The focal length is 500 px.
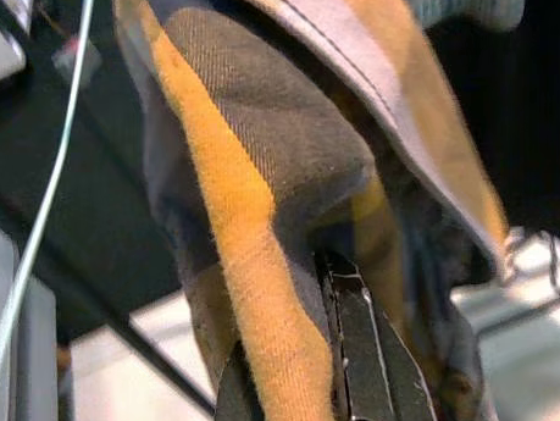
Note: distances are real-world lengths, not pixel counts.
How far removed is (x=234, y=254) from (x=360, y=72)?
0.164 feet

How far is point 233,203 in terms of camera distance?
0.224ft

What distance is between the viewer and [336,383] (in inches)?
2.57

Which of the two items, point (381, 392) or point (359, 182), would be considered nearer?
point (381, 392)

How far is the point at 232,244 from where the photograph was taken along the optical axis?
0.066m

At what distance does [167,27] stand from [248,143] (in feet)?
0.087

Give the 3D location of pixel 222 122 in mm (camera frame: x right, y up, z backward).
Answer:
(-8, 13, -73)

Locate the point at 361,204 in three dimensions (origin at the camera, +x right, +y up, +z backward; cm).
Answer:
(1.7, 0.1, -10.6)

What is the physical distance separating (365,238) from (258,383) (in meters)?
0.055

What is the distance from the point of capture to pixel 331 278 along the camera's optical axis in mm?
86

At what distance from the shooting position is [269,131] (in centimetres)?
7.6

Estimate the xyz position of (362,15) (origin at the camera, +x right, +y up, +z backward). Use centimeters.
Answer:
(1.7, 4.0, -10.0)

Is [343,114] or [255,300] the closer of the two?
[255,300]

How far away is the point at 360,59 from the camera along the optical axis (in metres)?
0.097

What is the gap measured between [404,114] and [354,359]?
0.188 ft

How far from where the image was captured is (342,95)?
102 millimetres

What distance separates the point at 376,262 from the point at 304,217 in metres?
0.042

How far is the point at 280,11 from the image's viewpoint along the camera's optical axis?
87mm

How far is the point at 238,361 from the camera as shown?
0.234 ft
